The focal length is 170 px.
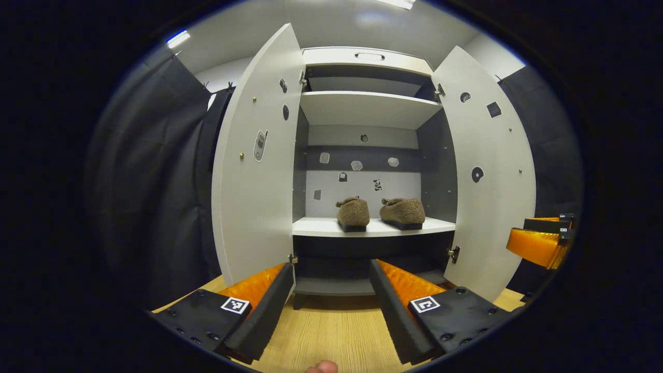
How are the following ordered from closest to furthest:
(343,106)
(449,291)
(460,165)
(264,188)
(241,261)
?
(449,291) < (241,261) < (264,188) < (460,165) < (343,106)

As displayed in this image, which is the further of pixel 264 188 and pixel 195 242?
pixel 195 242

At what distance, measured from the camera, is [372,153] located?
66.9cm

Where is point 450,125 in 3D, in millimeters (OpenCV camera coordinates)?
(373, -225, 382)

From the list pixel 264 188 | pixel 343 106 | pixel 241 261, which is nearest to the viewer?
pixel 241 261

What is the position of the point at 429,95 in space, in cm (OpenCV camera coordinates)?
(37.9, -41.0, 45.8)

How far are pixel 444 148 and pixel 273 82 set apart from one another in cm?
54.9

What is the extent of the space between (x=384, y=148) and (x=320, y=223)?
0.436 meters

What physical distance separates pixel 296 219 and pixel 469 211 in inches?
20.87

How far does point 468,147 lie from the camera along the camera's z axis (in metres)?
0.321

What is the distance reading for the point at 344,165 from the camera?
2.224 ft

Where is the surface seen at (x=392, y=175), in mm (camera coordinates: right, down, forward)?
(262, -65, 670)

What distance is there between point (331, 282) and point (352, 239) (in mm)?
243

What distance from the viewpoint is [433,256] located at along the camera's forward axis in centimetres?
50.4

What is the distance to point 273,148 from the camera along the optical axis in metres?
0.279

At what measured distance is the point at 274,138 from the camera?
275 millimetres

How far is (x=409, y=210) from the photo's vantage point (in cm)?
35.9

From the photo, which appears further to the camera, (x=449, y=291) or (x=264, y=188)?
(x=264, y=188)

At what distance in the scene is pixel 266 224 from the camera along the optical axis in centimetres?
25.3

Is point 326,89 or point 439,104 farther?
point 326,89

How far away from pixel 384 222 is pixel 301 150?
1.323ft

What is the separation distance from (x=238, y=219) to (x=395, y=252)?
70.0 cm

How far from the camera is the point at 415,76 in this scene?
42.9 cm
